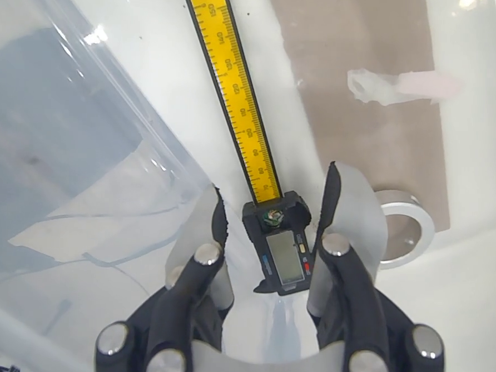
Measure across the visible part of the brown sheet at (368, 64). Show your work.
Physical size: about 5.8 cm
Endpoints: (296, 77), (431, 53)
Apparent size = sqrt((431 - 296)^2 + (77 - 53)^2) = 137 px
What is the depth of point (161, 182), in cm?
14.8
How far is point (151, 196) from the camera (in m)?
0.153
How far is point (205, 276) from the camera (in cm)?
8.1
